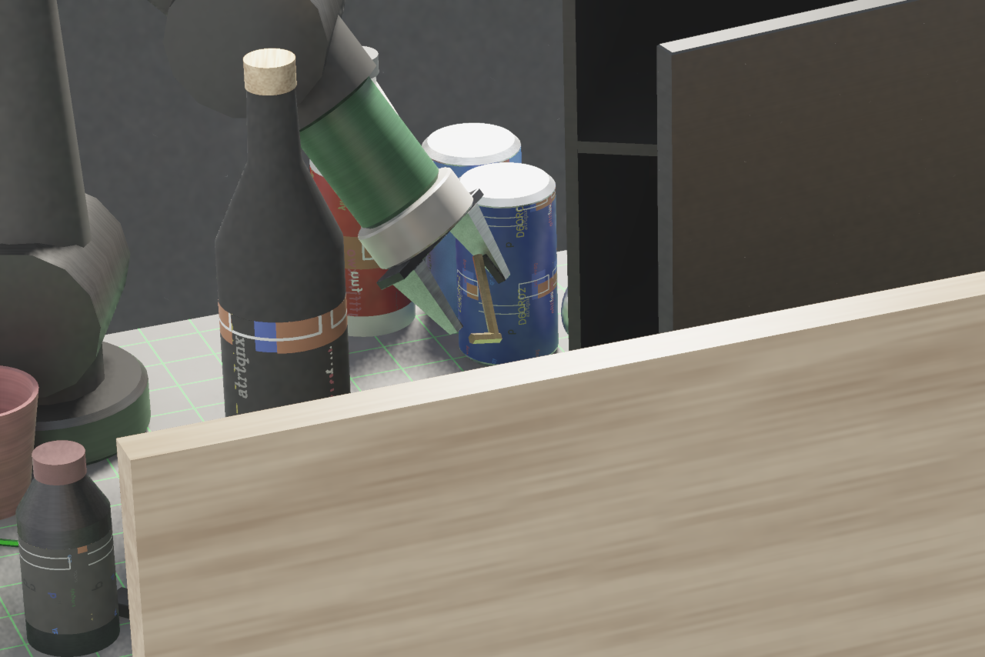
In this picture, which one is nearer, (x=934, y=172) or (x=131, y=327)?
(x=934, y=172)

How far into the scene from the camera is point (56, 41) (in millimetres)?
2358

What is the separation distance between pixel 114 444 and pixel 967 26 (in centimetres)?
75.2

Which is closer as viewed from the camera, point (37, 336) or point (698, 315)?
point (698, 315)

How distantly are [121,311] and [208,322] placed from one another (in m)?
0.38

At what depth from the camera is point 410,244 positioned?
2.37 meters

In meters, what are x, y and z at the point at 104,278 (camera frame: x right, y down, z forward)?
(-0.242, -0.031, 2.415)

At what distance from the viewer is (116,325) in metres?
2.98

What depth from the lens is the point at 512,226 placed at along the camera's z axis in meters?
2.49

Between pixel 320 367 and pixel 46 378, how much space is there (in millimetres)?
212

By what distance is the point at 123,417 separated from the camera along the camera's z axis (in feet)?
7.99

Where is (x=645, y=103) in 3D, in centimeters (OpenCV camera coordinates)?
(8.5, -12.5, 214.8)

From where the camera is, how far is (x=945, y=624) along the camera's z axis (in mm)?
1673

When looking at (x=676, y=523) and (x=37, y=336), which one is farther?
(x=37, y=336)

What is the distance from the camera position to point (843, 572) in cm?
164.2

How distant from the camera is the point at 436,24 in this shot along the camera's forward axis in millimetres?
2977

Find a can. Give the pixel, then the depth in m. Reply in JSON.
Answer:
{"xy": [526, 258], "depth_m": 2.505}

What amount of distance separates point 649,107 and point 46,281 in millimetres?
439
